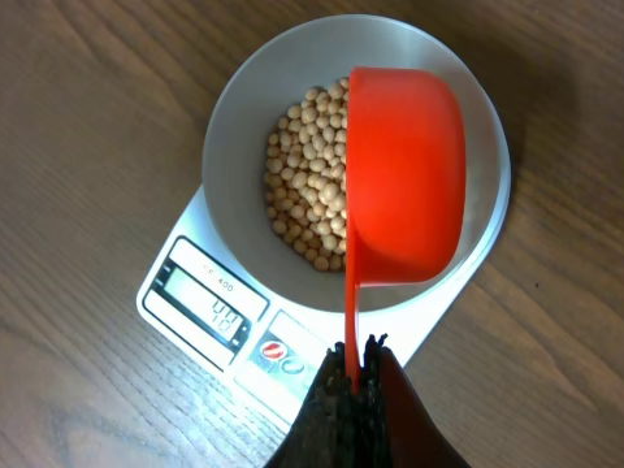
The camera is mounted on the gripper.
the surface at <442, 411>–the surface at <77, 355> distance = 0.24 metres
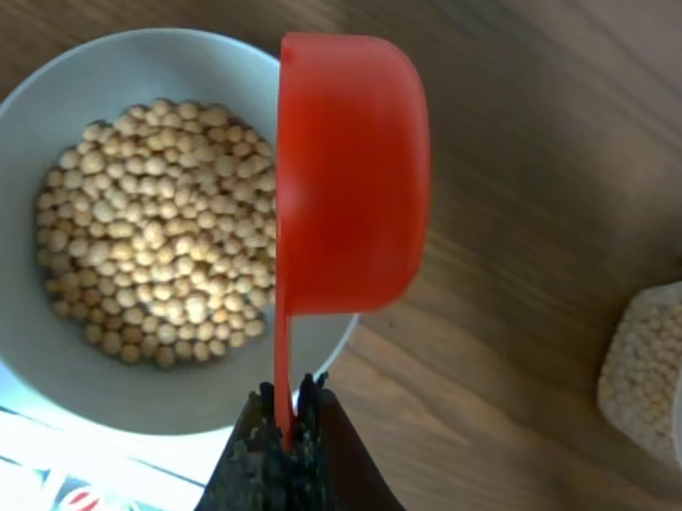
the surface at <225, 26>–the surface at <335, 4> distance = 0.06 metres
